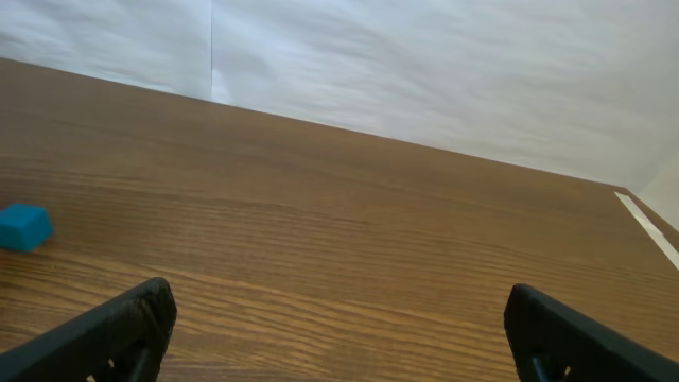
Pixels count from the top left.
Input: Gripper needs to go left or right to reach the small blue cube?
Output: Left.
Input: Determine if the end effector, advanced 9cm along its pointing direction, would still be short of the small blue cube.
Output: Yep.
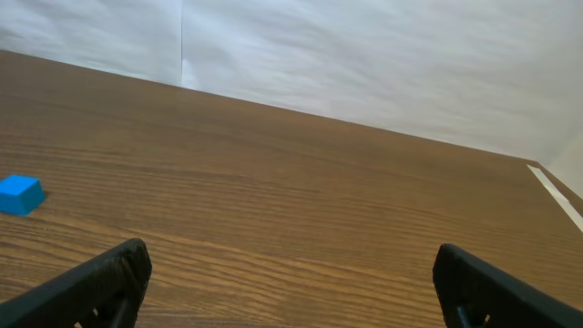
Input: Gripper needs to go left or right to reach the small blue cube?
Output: Left.
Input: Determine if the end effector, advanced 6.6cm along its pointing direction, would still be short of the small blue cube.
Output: Yep.
